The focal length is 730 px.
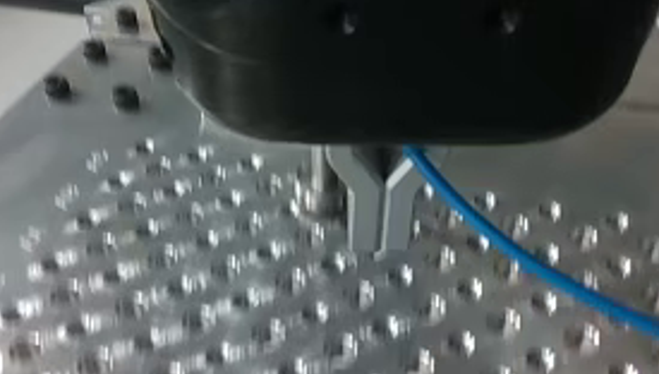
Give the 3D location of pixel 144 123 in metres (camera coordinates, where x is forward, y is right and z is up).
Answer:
(0.276, -0.070, 0.024)

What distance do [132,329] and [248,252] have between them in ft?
0.135

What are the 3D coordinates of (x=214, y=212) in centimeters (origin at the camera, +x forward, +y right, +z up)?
(23.6, -3.7, -0.8)

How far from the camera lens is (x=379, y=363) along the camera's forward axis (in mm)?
190

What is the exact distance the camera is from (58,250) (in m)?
0.225

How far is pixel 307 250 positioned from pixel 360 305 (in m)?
0.027

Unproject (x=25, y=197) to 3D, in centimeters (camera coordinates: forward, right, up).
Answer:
(24.4, -10.2, -0.4)

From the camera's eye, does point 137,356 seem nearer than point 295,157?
Yes

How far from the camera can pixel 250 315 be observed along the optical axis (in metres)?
0.204

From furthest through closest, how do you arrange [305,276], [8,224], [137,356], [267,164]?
[267,164] > [8,224] > [305,276] > [137,356]

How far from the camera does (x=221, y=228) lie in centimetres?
23.1

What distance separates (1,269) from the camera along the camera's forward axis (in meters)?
0.219

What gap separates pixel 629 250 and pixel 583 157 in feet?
0.151

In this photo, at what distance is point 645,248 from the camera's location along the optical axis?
224mm

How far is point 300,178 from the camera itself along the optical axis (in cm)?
24.8

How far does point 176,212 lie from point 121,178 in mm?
29

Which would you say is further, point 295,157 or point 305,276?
point 295,157

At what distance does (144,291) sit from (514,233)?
0.113 m

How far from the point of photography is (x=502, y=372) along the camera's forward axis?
187 millimetres

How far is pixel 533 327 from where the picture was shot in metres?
0.199

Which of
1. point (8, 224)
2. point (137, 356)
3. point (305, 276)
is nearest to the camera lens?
point (137, 356)

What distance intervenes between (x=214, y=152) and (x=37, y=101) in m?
0.083
